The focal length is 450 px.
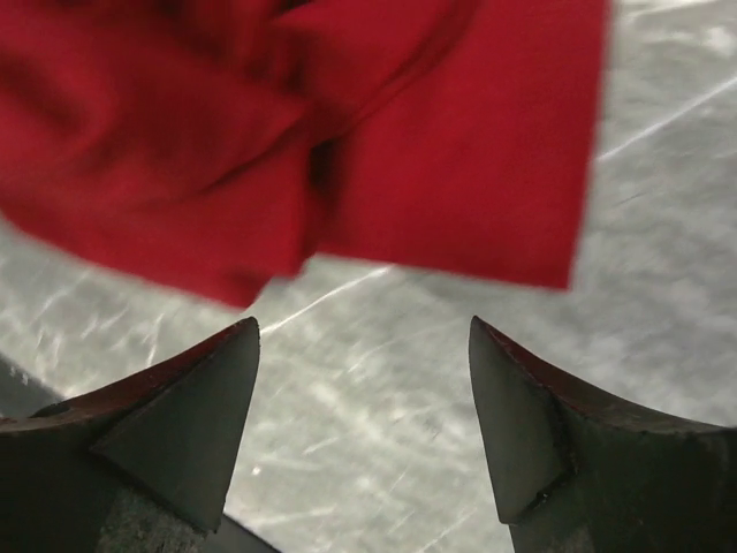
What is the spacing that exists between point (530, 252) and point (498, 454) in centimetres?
8.3

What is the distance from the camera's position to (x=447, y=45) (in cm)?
14.4

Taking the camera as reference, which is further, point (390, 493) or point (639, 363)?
point (390, 493)

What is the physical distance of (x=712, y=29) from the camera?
125 mm

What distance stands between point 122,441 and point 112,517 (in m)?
0.01

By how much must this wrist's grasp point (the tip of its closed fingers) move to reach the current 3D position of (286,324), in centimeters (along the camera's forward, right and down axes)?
(7.8, -4.1, 0.7)

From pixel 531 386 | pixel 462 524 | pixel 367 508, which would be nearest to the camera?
pixel 531 386

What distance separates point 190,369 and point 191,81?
80mm

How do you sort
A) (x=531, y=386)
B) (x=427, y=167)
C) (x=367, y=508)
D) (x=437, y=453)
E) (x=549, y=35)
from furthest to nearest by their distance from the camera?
(x=367, y=508)
(x=437, y=453)
(x=427, y=167)
(x=549, y=35)
(x=531, y=386)

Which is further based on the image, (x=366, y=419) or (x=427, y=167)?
(x=366, y=419)

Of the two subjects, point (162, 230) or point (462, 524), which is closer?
point (162, 230)

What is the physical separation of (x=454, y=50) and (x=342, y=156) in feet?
0.17

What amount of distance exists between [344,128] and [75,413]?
12.2 cm

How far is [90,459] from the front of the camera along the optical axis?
0.206ft

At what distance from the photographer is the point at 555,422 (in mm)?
75

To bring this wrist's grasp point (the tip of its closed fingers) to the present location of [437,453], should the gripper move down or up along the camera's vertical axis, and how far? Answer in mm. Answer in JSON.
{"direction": "down", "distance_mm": 75}

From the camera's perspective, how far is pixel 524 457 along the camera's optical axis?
91 millimetres

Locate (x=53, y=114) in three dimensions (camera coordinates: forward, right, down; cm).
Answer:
(11.6, -8.4, -4.2)

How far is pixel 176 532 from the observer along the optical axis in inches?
3.52

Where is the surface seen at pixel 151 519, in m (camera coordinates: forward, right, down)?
(0.080, -0.040, 0.044)

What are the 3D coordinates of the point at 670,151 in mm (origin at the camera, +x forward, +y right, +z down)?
(141, 92, -39)

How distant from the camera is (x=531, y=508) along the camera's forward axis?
0.09 metres

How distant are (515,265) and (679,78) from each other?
0.254 feet

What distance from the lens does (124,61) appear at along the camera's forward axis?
117 mm

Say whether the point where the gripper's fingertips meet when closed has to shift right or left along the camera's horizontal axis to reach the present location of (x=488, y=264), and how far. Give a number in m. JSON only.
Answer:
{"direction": "right", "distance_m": 0.049}

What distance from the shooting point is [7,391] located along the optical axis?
0.35 meters

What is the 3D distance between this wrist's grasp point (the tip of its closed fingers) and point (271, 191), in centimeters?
5.5
